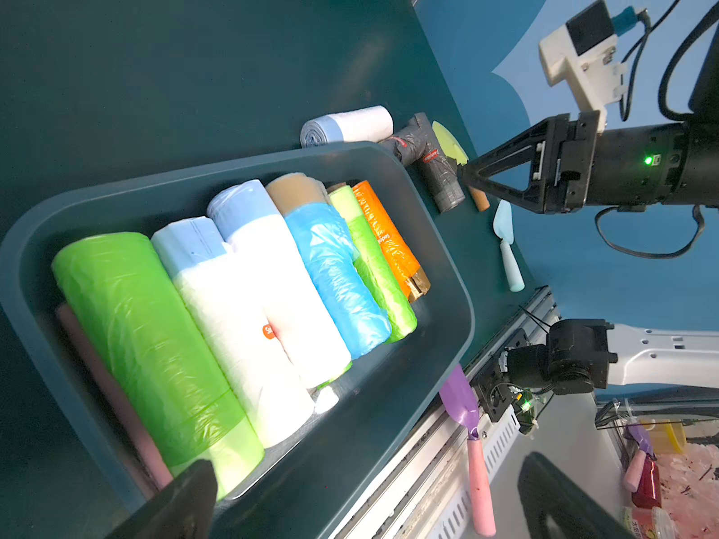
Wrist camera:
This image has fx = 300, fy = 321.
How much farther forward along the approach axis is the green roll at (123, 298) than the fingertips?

approx. 0.073 metres

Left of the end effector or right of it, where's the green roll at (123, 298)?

left

